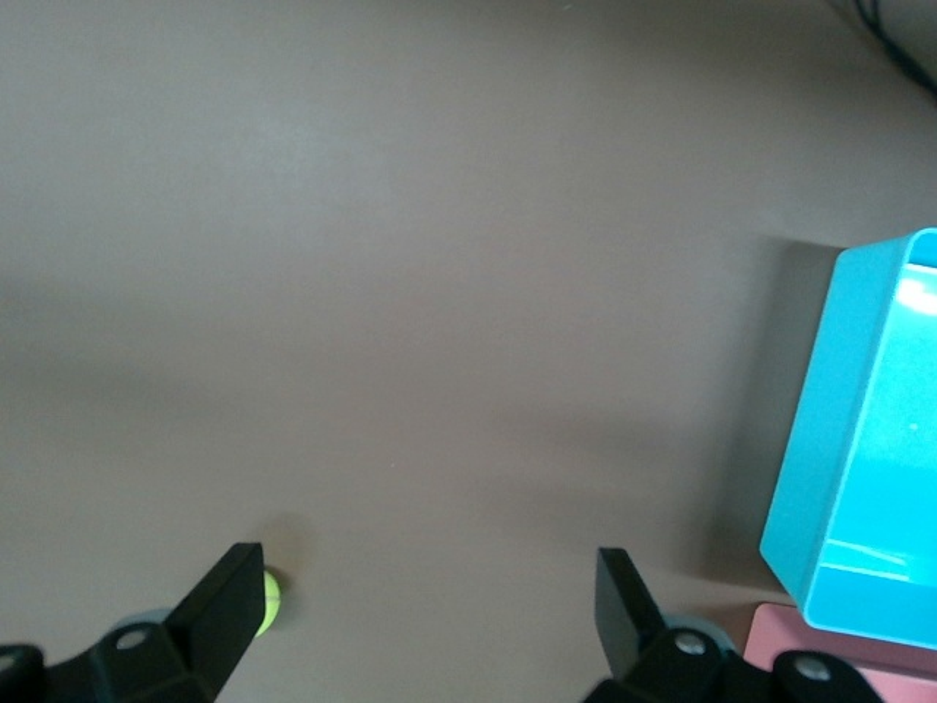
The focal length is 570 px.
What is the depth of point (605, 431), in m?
0.532
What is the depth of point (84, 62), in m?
0.498
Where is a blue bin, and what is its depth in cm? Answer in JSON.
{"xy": [851, 530], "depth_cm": 54.1}
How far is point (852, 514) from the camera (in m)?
0.539
